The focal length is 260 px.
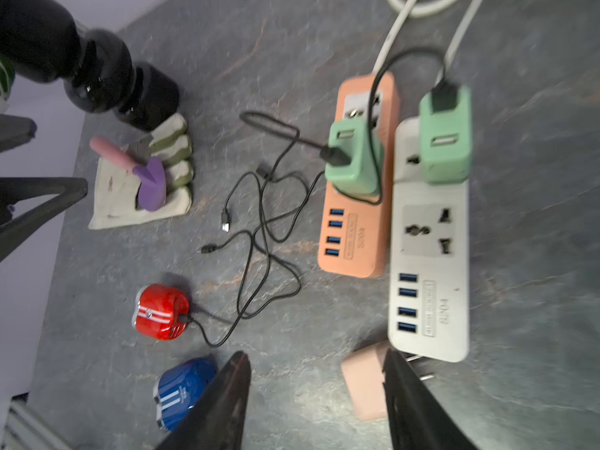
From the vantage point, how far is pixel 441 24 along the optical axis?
0.223 meters

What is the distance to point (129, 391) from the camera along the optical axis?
36.6 cm

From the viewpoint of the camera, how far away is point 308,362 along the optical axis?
0.242 metres

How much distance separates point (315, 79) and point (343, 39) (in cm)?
4.7

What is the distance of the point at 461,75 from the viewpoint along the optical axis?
0.686 feet

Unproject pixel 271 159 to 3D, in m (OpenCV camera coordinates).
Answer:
(-0.032, -0.071, 0.299)

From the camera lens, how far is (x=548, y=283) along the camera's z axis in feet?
0.538

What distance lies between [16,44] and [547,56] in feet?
1.612

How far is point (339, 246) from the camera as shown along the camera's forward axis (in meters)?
0.210

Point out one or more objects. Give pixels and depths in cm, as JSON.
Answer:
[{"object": "white plastic power strip", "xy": [428, 308], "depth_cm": 17.2}, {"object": "grey veined tabletop", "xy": [563, 275], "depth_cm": 16.1}, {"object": "salmon-orange plastic power strip", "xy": [359, 239], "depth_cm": 20.3}, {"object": "red rounded shaver", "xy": [159, 311], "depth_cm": 31.0}, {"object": "blue rounded shaver", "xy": [183, 390], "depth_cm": 27.0}]

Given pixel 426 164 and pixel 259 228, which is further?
pixel 259 228

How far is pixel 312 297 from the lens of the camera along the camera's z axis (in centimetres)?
24.9

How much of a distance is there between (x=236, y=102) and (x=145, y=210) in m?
0.199

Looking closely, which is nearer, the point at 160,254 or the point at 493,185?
the point at 493,185

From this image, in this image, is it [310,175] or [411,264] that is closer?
[411,264]

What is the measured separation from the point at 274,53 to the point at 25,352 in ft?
2.303

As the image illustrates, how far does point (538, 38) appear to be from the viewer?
7.29 inches

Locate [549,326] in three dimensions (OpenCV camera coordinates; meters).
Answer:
(0.163, 0.062, 0.161)
